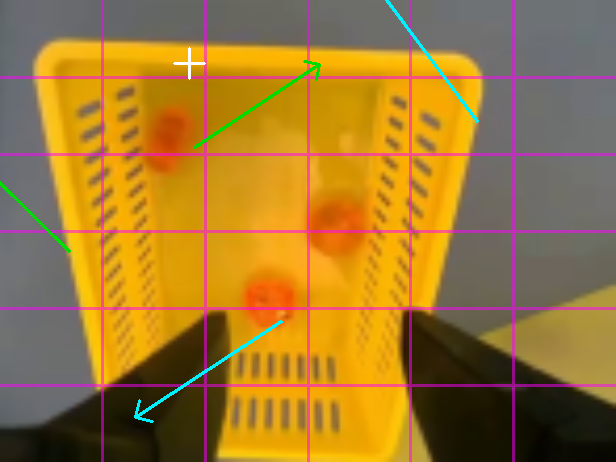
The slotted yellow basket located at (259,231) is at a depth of twenty centimetres.
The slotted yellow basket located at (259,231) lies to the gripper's left.
